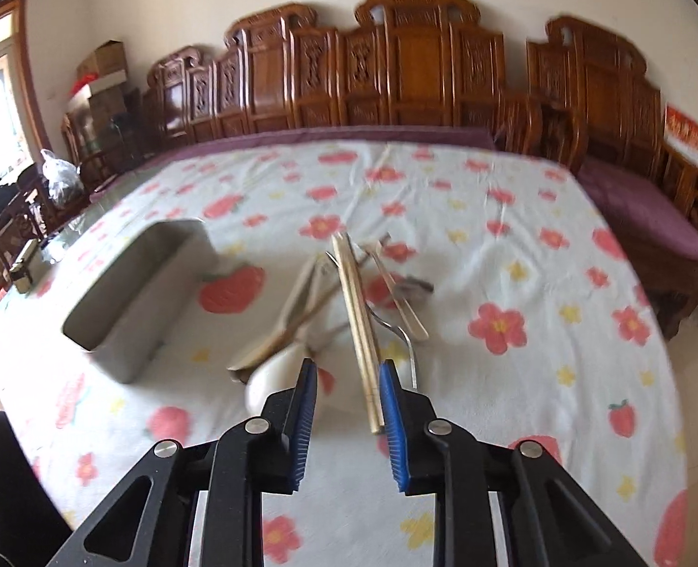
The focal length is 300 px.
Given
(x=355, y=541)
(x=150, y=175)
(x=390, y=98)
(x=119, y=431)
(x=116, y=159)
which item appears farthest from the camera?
(x=116, y=159)

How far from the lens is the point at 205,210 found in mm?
480

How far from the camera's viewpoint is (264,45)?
1.09 metres

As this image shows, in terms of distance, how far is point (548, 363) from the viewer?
20.8 centimetres

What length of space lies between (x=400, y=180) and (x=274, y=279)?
27.7cm

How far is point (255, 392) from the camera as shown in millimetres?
200

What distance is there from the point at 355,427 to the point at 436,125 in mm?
1218

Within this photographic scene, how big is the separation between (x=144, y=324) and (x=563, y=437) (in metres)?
0.38

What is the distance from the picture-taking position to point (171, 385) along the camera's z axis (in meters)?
0.23

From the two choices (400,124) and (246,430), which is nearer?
(246,430)

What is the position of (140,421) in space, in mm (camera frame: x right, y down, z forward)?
(-186, 121, 202)

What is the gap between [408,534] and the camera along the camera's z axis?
13.5 centimetres

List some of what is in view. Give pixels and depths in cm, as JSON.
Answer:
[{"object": "chopsticks", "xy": [360, 327], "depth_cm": 24.1}, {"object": "spoons", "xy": [276, 337], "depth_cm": 24.1}, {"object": "fork", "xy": [402, 335], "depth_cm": 25.0}]

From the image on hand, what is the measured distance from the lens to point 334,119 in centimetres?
120.8

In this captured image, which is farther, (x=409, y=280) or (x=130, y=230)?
(x=130, y=230)

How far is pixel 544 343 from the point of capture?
0.22 metres

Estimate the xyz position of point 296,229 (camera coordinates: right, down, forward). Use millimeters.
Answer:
(-68, -70, 388)

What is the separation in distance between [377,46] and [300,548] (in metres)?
1.45
